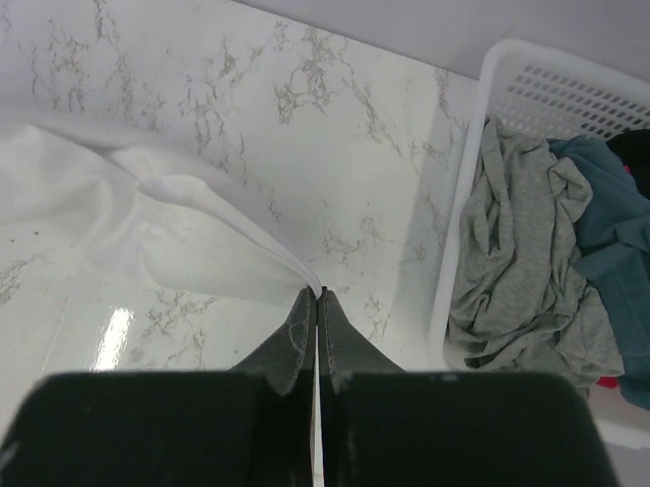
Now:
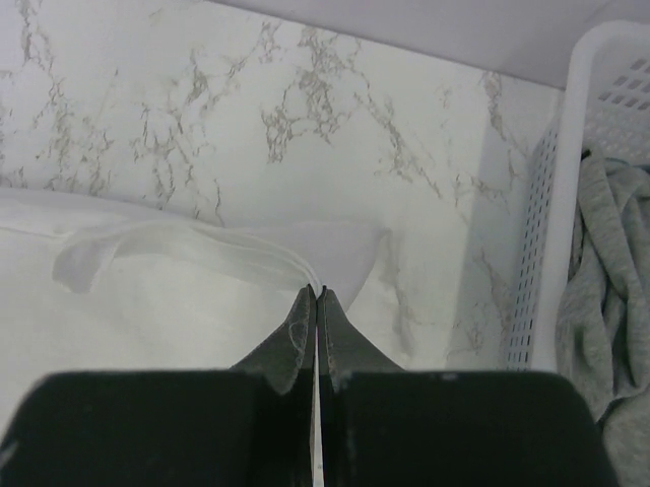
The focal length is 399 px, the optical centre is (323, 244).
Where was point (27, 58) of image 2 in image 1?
[100, 36]
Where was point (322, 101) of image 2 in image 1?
[319, 82]
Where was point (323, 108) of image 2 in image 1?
[319, 87]
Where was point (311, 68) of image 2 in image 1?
[311, 57]
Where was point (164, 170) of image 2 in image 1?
[202, 125]
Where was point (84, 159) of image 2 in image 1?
[144, 113]
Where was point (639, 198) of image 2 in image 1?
[519, 151]
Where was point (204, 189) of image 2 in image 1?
[232, 139]
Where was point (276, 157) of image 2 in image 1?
[284, 120]
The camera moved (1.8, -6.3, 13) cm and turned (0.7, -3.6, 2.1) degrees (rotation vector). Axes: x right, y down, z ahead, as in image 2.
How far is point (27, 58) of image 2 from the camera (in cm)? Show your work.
Match in image 1: (100, 36)
Lens distortion: small
With the camera's turn undone = (100, 36) rotated by (-0.7, 3.6, -2.1) degrees = (126, 56)
Parallax in x = 126 - 27 = 99 px
Pixels from centre = 126 - 323 = -197 px
Depth = (focal length * move right - pixels from centre * move ahead) / parallax = (399 * 1.8 - (-197) * 13) / 99 = (718.2 - (-2561)) / 99 = 3279.2 / 99 = 33.1 cm
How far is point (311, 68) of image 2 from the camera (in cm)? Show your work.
Match in image 1: (311, 57)
Lens distortion: small
With the camera's turn undone = (311, 57) rotated by (-0.7, 3.6, -2.1) degrees = (329, 63)
Parallax in x = 329 - 311 = 18 px
Pixels from centre = 329 - 323 = 6 px
Depth = (focal length * move right - pixels from centre * move ahead) / parallax = (399 * 1.8 - 6 * 13) / 18 = (718.2 - 78) / 18 = 640.2 / 18 = 35.6 cm
